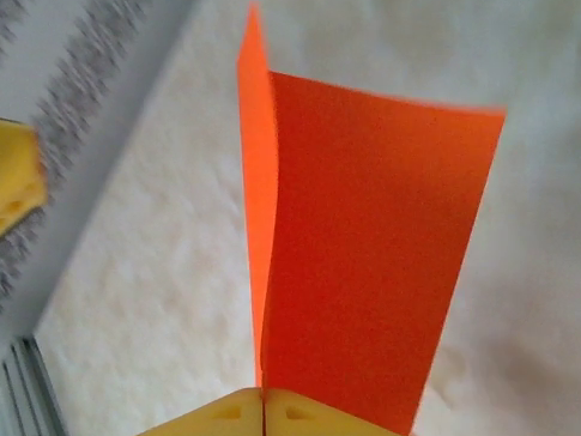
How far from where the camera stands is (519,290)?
0.770 ft

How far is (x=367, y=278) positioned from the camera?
0.119 m

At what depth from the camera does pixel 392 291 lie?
12.1 centimetres

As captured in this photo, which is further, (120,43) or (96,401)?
(120,43)

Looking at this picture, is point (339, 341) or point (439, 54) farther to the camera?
point (439, 54)

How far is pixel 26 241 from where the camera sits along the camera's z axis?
651 millimetres

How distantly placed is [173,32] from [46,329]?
46.3 cm

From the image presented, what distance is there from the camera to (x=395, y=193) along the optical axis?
115 mm

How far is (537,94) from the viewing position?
0.265m

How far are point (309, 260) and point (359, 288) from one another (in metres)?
0.016

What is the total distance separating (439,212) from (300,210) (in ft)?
0.113

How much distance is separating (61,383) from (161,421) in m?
0.215

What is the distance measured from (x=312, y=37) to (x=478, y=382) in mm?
318

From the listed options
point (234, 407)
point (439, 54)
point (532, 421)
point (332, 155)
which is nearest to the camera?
point (234, 407)

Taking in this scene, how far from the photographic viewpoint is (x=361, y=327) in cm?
12.2

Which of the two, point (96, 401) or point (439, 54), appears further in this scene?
point (96, 401)

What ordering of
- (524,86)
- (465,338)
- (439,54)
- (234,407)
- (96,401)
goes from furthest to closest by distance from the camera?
(96,401) → (439,54) → (524,86) → (465,338) → (234,407)

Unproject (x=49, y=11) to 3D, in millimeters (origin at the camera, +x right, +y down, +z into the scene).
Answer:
(-312, -268, 597)

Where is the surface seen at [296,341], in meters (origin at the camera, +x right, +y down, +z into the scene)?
(0.001, 0.031, 0.118)

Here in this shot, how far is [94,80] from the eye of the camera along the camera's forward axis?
652 mm

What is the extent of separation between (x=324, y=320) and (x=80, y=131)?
2.090 feet

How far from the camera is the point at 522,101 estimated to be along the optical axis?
26.9 centimetres

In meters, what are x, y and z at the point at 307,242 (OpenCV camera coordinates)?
(0.004, 0.006, 0.114)
